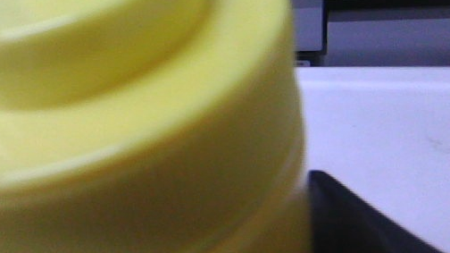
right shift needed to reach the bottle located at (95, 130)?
no
